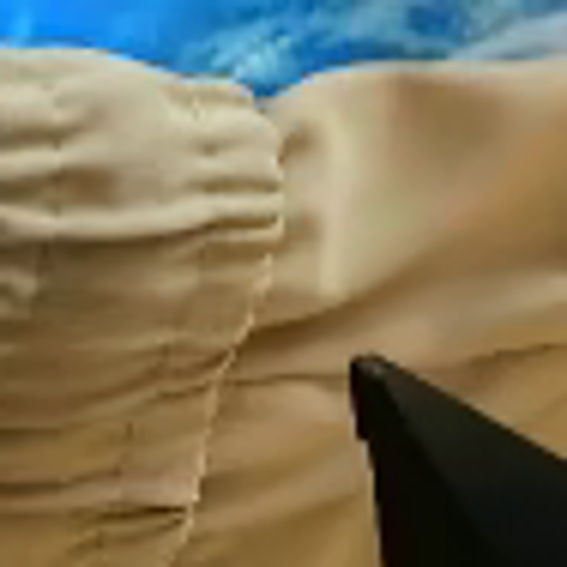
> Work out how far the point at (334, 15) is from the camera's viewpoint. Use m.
0.222 m.
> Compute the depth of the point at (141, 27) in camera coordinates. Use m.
0.207 m.
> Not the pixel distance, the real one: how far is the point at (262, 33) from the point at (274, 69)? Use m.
0.006 m.
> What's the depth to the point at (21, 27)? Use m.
0.198 m.
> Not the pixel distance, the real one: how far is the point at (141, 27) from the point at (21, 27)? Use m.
0.019 m.
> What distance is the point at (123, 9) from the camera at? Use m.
0.205 m.
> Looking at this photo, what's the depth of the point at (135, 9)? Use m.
0.206 m.
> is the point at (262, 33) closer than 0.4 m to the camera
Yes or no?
Yes.
